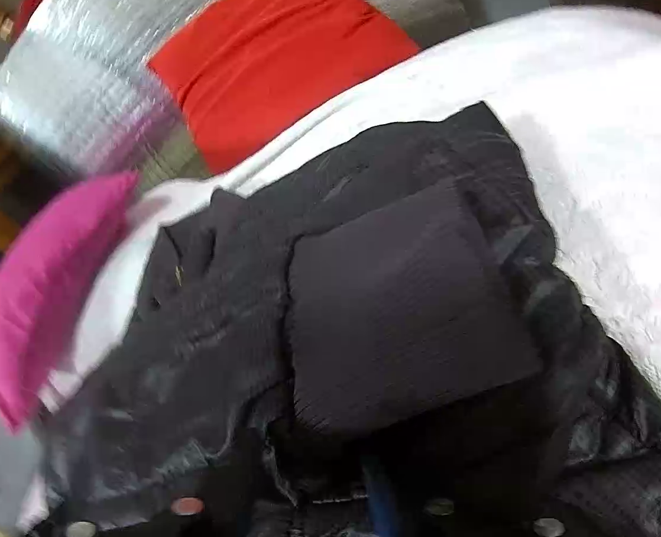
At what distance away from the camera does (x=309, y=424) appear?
0.10 metres

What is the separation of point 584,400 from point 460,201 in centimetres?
8.1

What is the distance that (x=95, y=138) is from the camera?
70.3 centimetres

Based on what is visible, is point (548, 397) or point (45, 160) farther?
point (45, 160)

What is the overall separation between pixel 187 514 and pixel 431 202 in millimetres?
135

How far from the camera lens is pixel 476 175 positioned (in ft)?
0.50

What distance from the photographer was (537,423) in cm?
8.2

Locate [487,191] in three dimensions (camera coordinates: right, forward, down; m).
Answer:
(0.066, 0.142, -0.035)

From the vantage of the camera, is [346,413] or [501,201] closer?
[346,413]

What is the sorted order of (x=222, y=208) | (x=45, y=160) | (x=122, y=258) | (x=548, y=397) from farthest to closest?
(x=45, y=160) > (x=122, y=258) > (x=222, y=208) > (x=548, y=397)

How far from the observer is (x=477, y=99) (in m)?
0.25

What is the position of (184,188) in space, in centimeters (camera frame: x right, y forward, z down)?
(-20.8, 49.3, -12.4)

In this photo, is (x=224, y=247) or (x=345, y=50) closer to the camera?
(x=224, y=247)

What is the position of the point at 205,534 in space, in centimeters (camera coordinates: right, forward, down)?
(-2.9, 6.3, 6.0)

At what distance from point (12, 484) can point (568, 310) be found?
2.655 ft

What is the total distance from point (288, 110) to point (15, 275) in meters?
0.44

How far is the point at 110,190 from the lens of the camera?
371mm

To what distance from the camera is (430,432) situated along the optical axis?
0.09 m

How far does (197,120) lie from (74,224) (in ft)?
1.01

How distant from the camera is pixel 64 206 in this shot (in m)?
0.37

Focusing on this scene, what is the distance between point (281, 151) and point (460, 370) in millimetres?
373

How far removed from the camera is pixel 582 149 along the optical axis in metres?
0.16

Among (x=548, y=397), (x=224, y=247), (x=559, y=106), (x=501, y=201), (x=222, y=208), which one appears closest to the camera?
(x=548, y=397)
